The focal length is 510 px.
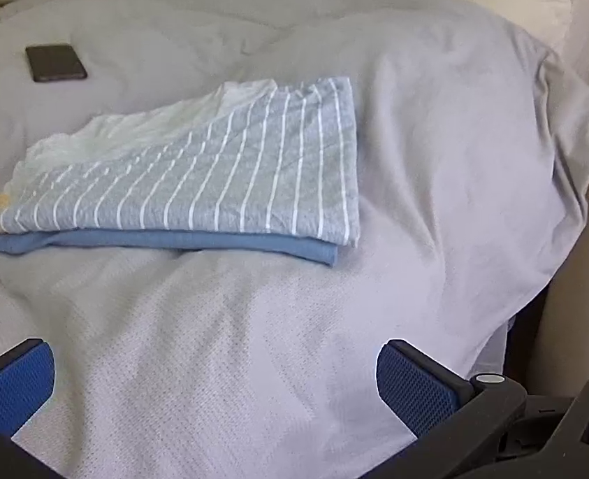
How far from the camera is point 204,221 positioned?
37.7 centimetres

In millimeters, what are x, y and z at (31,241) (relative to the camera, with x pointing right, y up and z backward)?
(-217, -2, -396)

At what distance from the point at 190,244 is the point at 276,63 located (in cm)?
33.5

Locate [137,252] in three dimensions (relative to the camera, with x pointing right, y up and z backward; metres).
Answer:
(-0.119, -0.010, -0.386)

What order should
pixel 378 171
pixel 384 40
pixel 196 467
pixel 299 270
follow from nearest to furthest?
pixel 196 467, pixel 299 270, pixel 378 171, pixel 384 40

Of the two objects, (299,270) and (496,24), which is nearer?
(299,270)

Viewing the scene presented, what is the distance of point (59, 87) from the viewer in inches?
24.57

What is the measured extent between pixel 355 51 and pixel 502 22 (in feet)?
1.178

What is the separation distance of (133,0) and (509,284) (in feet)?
2.788

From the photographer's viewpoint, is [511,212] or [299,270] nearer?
[299,270]

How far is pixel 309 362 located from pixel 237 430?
6.9 centimetres

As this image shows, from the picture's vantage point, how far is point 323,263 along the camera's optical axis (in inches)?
14.93

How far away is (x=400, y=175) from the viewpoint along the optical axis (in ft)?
1.585

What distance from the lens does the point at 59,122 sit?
0.585 m

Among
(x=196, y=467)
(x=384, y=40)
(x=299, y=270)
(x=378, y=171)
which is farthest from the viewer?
(x=384, y=40)

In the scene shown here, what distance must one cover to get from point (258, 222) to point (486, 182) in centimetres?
28.2

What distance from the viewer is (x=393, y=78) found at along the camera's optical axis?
22.08 inches

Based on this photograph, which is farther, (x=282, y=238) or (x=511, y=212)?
(x=511, y=212)

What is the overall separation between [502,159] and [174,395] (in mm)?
442

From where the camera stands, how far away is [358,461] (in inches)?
15.90

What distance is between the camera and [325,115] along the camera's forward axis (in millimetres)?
496

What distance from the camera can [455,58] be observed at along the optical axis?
0.635 m

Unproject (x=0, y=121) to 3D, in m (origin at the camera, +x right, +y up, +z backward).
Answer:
(-0.362, 0.149, -0.566)
